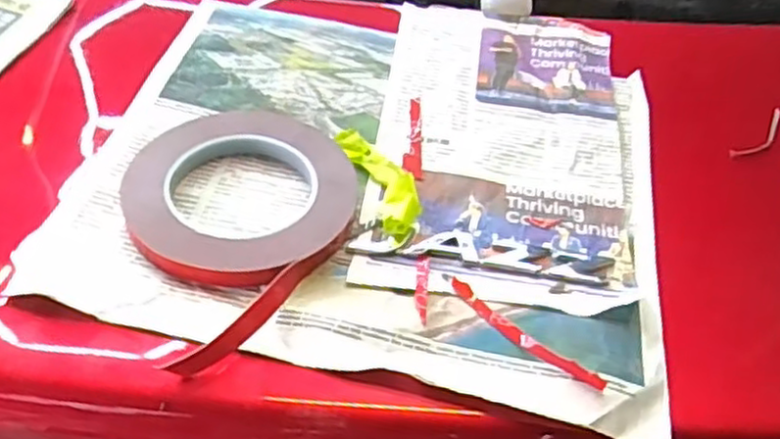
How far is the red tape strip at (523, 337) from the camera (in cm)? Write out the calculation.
Edge pixels: (451, 287), (601, 391)
Actual size ≈ 8.8 cm
Apparent size = √((601 − 451)² + (391 − 287)²) = 183 px
Focal length ≈ 730 px
Depth = focal length × actual size / apparent size = 730 × 8.8 / 183 = 35.1 cm
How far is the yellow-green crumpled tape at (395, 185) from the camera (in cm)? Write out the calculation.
Edge pixels: (358, 132), (395, 247)
Actual size ≈ 6.9 cm
Apparent size = √((395 − 358)² + (247 − 132)²) = 121 px
Depth = focal length × actual size / apparent size = 730 × 6.9 / 121 = 41.6 cm
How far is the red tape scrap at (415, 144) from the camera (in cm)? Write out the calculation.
Edge pixels: (416, 97), (415, 180)
Actual size ≈ 5.1 cm
Apparent size = √((416 − 415)² + (180 − 97)²) = 83 px
Depth = focal length × actual size / apparent size = 730 × 5.1 / 83 = 44.9 cm
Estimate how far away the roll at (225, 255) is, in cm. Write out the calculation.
Edge pixels: (211, 114), (211, 365)
Actual size ≈ 13.4 cm
Apparent size = 365 − 114 = 251 px
Depth = focal length × actual size / apparent size = 730 × 13.4 / 251 = 39.0 cm
